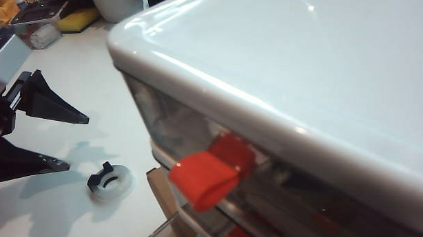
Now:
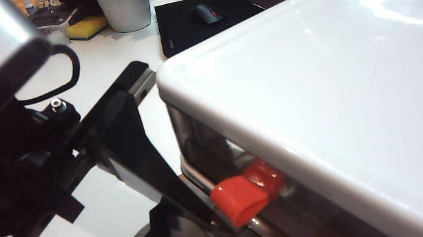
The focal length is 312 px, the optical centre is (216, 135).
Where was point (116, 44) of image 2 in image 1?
[108, 35]
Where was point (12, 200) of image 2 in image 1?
out of view
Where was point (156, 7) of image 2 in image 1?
out of view
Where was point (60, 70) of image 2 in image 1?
[51, 64]
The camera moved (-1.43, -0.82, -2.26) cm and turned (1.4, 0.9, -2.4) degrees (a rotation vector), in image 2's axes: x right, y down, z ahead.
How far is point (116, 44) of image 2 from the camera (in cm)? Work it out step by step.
Match in image 1: (108, 35)
Lens distortion: small
Without the rotation = (108, 35) rotated by (-1.4, -0.9, 2.4) degrees = (107, 38)
Shift in x = 107 - 116 = -9 px, too small to triangulate
Estimated depth ≈ 83.9 cm
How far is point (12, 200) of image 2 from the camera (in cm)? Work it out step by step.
Match in image 1: out of view, so can't triangulate
Estimated depth ≈ 14.0 cm
